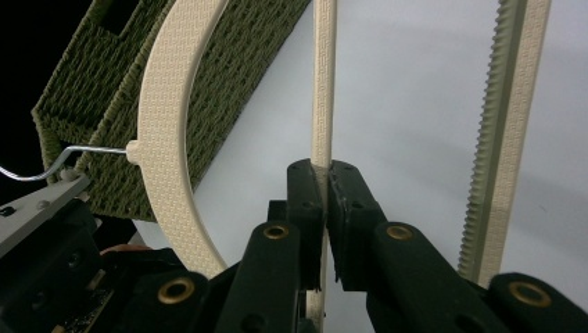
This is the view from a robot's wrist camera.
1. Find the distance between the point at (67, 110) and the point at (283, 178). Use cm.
40.3
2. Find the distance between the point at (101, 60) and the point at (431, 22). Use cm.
47.0
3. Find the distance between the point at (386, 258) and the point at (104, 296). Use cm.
14.4
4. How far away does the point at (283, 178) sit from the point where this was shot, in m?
0.275
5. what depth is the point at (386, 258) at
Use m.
0.064
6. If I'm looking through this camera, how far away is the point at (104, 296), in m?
0.145
